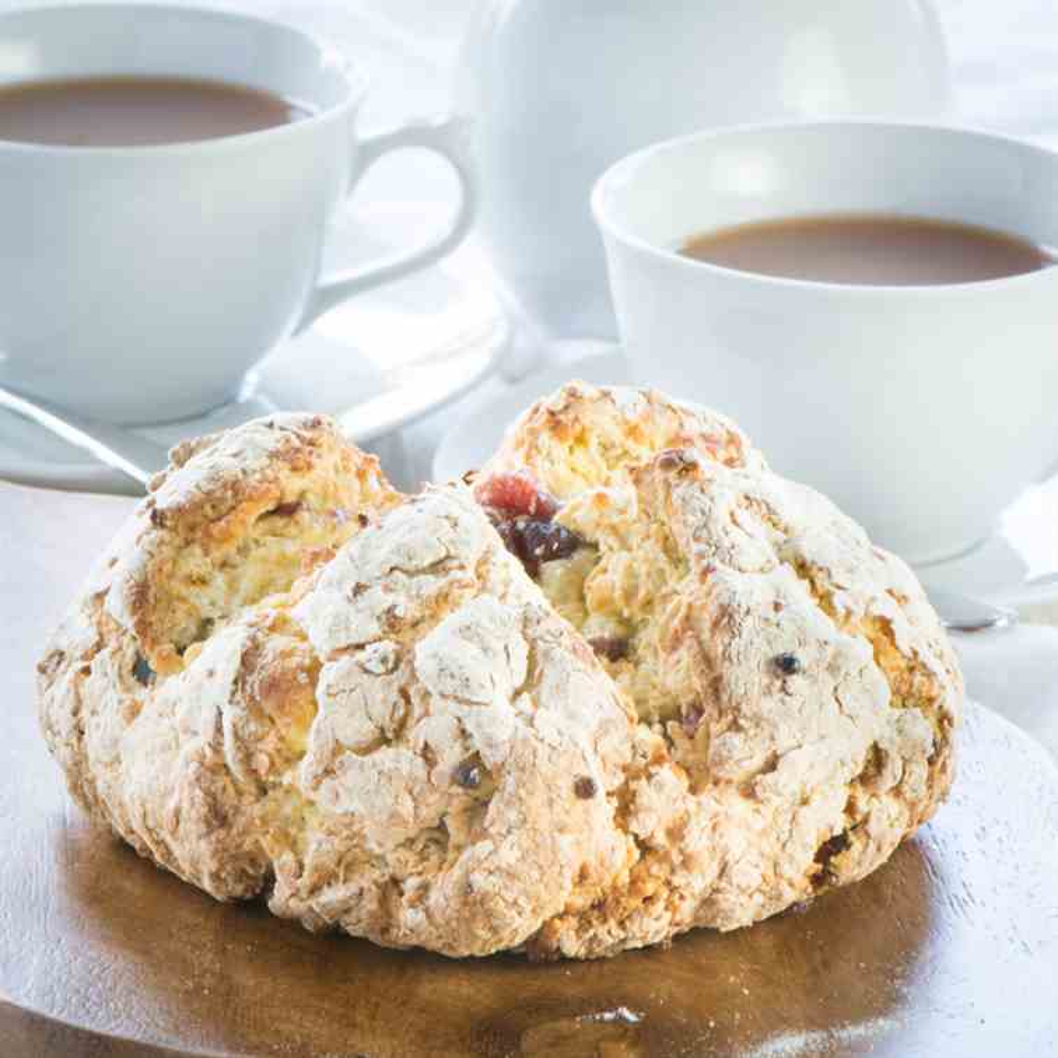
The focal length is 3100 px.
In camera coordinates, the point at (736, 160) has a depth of sixty-five centimetres.
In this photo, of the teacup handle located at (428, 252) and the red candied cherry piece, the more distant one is the teacup handle.
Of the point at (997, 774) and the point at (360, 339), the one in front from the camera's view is the point at (997, 774).
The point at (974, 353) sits fifty-eight centimetres from the camera.
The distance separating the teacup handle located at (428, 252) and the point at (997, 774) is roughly twenty-nine centimetres.
